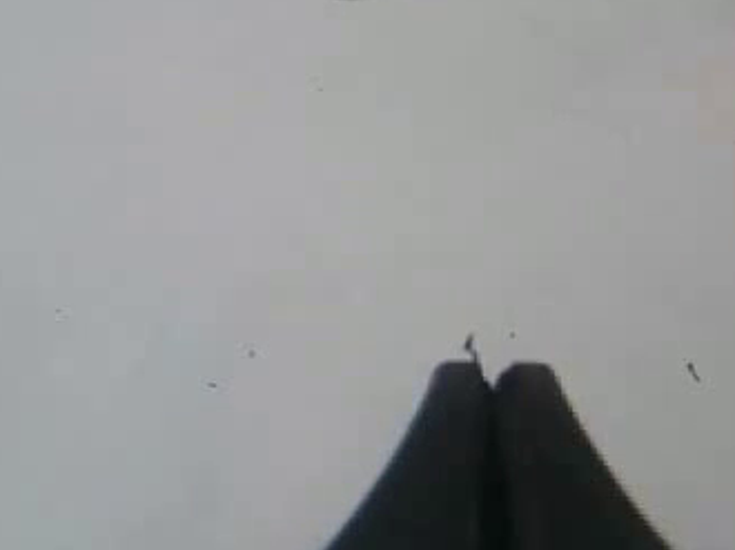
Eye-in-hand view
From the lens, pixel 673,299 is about 35.9 centimetres away.
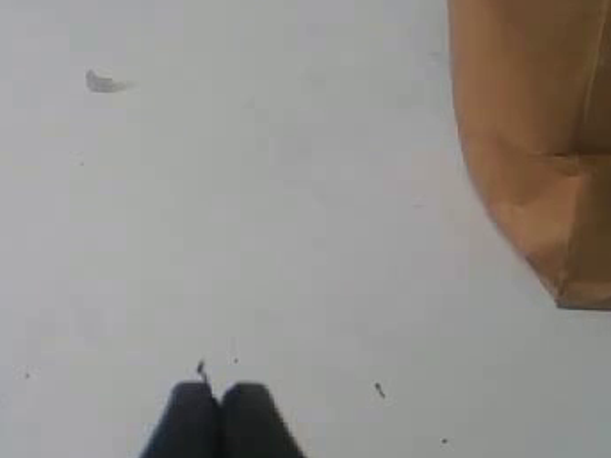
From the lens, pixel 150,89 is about 52.8 centimetres away.
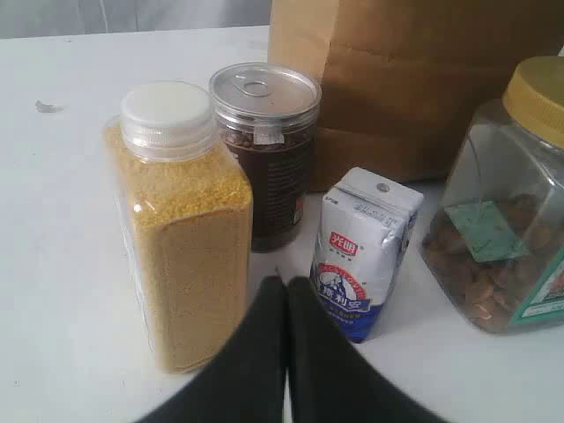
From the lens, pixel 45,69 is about 54.4 centimetres away.
